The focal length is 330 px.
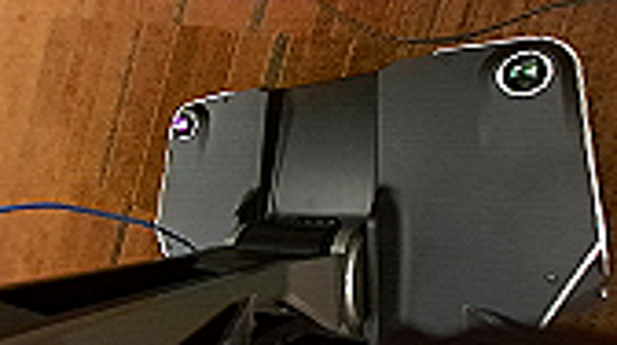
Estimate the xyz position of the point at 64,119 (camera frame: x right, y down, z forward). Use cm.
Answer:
(-92.1, -20.1, 125.3)

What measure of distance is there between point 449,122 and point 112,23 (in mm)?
1233

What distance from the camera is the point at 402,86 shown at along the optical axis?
444mm

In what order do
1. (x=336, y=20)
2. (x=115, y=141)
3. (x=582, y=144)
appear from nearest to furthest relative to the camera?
(x=582, y=144) → (x=336, y=20) → (x=115, y=141)

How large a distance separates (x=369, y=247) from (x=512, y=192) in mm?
174

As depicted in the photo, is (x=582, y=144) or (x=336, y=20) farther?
(x=336, y=20)

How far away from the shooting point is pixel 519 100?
385 mm

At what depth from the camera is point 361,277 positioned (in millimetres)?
367

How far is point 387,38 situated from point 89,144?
106.3cm

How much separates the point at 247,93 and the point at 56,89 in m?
1.141

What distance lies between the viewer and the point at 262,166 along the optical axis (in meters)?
0.533

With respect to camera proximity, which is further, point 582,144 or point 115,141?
point 115,141

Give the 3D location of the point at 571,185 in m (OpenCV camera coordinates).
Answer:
(0.281, 0.014, 0.353)

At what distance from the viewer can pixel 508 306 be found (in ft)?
1.180

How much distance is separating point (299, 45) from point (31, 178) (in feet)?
4.011

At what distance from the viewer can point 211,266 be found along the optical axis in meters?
0.285

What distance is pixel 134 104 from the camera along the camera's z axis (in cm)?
110.1

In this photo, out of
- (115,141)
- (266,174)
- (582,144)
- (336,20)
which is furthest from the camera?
(115,141)

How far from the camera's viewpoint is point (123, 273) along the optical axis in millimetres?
246

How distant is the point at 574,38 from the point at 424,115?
0.391 metres

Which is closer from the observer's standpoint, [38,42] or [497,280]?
[497,280]

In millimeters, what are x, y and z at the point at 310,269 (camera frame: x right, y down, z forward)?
(2, 92, 313)

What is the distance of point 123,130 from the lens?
1114 mm
